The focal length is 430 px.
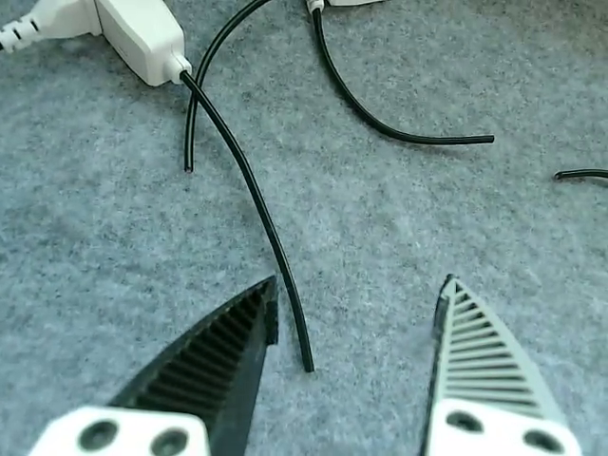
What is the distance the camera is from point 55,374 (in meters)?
0.147

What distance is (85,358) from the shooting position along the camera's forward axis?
0.150 meters

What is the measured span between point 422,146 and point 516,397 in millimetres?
158

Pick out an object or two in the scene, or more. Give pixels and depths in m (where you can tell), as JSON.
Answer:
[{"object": "black cable", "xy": [251, 185]}, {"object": "white connector", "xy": [139, 33], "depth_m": 0.163}, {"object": "grey carpet", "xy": [96, 237], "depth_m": 0.163}]

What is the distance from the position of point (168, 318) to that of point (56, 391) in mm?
42

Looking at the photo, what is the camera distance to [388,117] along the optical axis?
21.7cm

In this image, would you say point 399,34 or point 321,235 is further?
point 399,34

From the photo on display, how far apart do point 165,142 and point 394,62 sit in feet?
0.425

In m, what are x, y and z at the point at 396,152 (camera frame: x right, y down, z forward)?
(0.045, -0.038, 0.211)

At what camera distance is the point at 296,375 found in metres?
0.166

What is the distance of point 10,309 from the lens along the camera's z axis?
0.149 meters

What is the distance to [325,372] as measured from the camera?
169mm

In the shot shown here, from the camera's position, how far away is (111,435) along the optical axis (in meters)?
0.072

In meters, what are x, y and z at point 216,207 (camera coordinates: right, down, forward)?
(-0.037, -0.009, 0.179)

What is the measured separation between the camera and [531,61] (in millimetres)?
261

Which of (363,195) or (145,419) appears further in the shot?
(363,195)

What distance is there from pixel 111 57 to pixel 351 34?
12.1 centimetres

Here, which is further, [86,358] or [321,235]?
[321,235]
